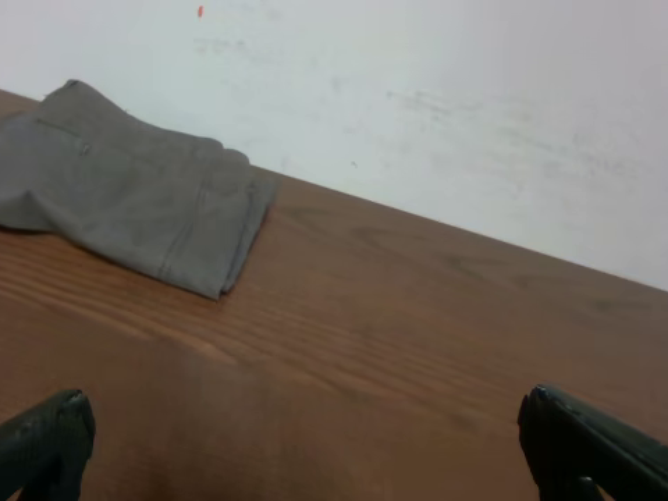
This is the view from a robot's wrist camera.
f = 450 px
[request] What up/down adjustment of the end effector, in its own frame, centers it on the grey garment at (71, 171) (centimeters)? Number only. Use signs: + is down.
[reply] 4.1
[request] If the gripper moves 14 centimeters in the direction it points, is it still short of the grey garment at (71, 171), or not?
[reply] Yes.
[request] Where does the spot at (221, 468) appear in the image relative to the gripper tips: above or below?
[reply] Below.
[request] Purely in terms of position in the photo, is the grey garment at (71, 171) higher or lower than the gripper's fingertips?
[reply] Higher.
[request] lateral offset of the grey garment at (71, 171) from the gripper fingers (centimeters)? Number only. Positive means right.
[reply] -21.1
